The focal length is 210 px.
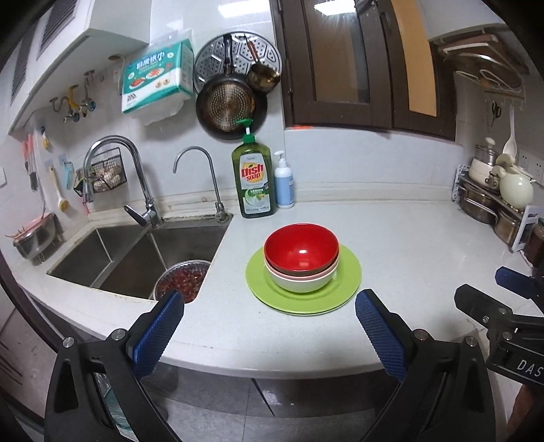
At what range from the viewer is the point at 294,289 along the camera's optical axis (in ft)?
0.99

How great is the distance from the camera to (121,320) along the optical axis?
0.29 metres

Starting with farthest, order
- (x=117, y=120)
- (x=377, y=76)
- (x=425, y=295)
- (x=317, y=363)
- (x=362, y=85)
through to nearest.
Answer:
(x=117, y=120)
(x=362, y=85)
(x=377, y=76)
(x=425, y=295)
(x=317, y=363)

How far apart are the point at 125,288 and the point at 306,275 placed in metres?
0.54

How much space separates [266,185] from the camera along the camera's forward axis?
550mm

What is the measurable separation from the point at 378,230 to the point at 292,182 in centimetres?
27.9

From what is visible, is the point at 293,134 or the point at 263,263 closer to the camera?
the point at 263,263

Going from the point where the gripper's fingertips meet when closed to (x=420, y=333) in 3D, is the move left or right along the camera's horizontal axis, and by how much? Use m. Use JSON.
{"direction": "right", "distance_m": 0.063}

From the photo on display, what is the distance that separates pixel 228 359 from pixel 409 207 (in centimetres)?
66.0

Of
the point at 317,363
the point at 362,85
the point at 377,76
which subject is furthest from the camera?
the point at 362,85

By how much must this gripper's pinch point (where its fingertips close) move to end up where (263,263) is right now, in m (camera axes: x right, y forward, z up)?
(-0.012, 0.255, -0.025)

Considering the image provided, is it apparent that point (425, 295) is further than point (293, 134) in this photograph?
No

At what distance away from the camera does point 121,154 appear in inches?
24.54

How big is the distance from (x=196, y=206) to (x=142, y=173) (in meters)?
0.22

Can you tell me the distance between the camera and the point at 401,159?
56.6 cm

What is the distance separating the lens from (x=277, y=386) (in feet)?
1.00

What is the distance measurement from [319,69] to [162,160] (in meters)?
0.61

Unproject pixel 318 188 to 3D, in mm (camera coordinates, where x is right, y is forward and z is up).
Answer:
(154, 643, 135)

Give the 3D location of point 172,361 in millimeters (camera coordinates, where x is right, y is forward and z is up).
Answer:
(-146, 244, -195)

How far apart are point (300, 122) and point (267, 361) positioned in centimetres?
63.7

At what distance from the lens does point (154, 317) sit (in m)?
0.08

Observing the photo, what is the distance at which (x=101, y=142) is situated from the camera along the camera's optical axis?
430mm

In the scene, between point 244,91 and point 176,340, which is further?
point 244,91

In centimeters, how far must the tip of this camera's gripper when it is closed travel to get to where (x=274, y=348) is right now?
17.8

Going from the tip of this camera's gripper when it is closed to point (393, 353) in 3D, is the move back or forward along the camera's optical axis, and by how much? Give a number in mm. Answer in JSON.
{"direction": "back", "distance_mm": 68}

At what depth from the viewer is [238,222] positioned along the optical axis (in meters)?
0.59

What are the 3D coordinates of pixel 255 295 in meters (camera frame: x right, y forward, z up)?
(-0.022, 0.318, -0.102)
